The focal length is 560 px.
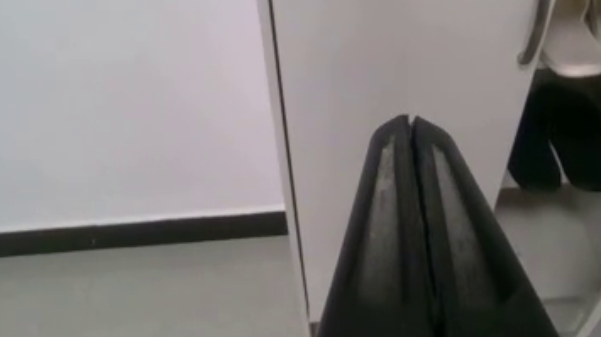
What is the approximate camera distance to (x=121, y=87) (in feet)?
3.06

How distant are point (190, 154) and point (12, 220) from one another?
0.41m

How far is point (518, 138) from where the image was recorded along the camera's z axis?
33.38 inches

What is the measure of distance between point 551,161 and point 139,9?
0.66 metres

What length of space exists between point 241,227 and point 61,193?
0.35 metres

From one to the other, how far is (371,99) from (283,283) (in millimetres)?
674

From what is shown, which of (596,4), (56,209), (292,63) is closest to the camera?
(292,63)

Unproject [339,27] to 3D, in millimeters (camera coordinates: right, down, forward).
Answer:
(35, -126, 496)

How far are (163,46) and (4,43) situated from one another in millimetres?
226

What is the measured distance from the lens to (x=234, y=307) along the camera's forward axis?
3.729ft

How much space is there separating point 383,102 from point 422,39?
82mm

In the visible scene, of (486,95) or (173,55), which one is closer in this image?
(486,95)

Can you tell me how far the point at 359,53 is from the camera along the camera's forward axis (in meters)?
0.52

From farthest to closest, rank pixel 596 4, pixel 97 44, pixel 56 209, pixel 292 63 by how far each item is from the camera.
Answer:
pixel 56 209
pixel 97 44
pixel 596 4
pixel 292 63

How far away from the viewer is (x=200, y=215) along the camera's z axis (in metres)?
1.18

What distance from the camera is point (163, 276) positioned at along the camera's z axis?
3.894 ft

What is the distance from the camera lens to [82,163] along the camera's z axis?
105.9 cm

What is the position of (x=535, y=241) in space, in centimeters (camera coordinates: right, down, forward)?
(44.8, 13.9, 101.8)

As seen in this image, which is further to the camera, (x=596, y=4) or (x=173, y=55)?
(x=173, y=55)

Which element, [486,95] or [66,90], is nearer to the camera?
[486,95]

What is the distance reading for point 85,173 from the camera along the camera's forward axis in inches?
42.45

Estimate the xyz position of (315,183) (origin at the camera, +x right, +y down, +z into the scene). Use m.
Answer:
(0.019, 0.017, 0.655)

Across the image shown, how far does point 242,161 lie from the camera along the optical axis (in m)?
1.07
